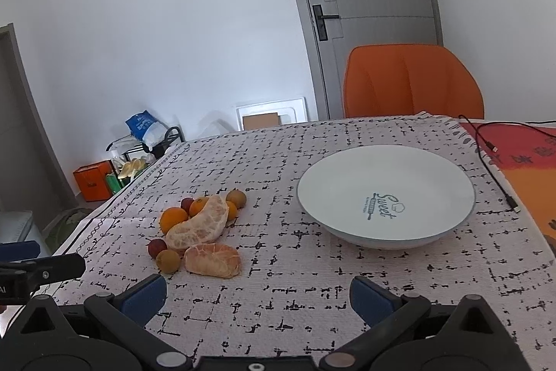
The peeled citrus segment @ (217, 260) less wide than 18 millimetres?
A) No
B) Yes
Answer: A
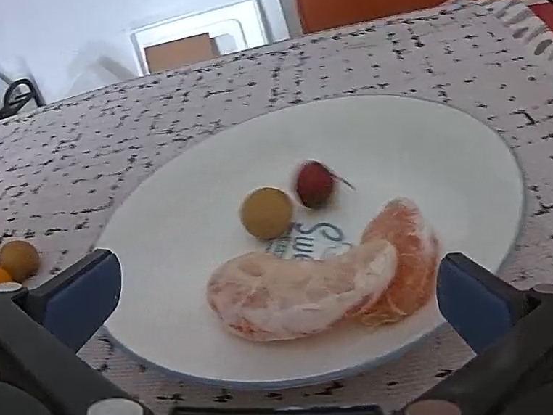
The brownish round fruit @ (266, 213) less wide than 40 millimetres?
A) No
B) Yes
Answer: B
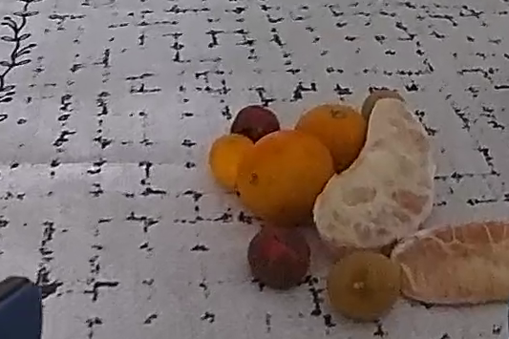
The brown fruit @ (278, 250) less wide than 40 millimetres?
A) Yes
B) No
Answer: A
